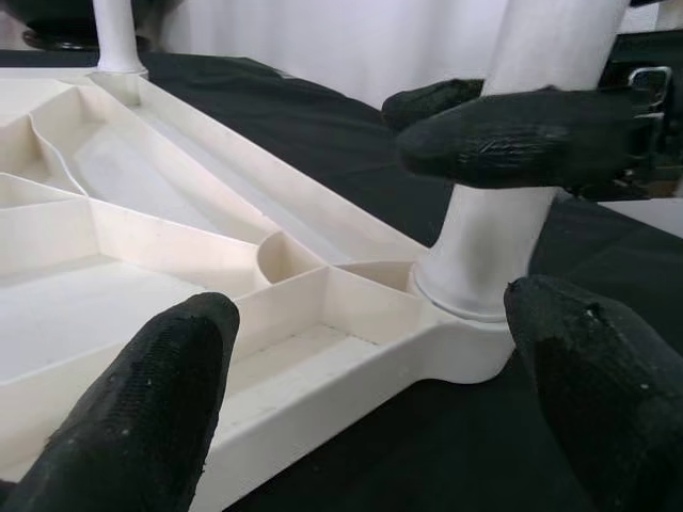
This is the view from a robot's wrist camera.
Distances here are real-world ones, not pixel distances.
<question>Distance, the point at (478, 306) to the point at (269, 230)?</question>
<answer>Approx. 12.2 centimetres.</answer>
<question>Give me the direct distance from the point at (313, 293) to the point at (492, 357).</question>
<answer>Approx. 9.0 centimetres.</answer>
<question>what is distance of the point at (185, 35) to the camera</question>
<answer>Approx. 92.0 centimetres.</answer>
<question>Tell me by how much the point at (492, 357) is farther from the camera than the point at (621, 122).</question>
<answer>Approx. 8.7 centimetres.</answer>
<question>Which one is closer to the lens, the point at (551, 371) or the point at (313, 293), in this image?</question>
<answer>The point at (551, 371).</answer>
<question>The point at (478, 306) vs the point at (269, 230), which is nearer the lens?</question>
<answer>The point at (478, 306).</answer>
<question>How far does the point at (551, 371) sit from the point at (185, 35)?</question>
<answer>Approx. 104.4 centimetres.</answer>
